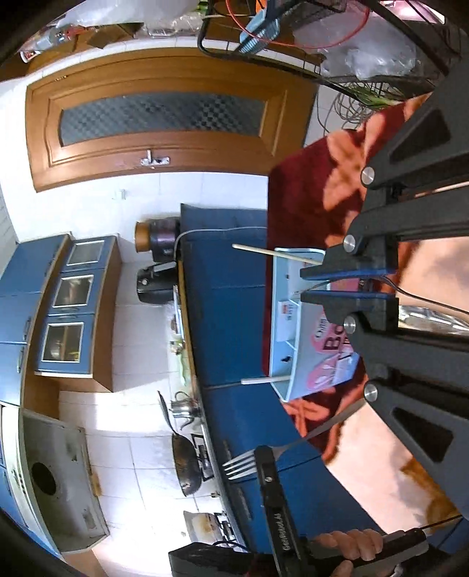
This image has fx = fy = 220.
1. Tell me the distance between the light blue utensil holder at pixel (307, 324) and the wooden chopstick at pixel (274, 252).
about 9.1 cm
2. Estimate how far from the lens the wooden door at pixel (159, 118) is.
about 91.8 cm
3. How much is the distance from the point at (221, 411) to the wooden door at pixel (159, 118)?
about 149.7 cm
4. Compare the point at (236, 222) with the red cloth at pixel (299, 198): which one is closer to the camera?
the red cloth at pixel (299, 198)
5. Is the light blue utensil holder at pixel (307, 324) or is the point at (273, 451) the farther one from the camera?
the light blue utensil holder at pixel (307, 324)
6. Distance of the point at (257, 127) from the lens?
about 112.3 cm
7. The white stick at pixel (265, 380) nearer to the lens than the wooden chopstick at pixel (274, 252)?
no
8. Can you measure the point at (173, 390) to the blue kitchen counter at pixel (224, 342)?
about 57.5 cm
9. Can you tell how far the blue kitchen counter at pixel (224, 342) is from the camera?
about 89.3 cm
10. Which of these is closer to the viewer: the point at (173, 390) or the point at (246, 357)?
the point at (246, 357)
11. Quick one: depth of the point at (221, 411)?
about 70.4 cm
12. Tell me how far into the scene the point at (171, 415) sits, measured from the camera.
about 102.7 cm
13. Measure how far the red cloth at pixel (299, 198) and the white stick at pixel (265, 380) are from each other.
about 32.1 cm
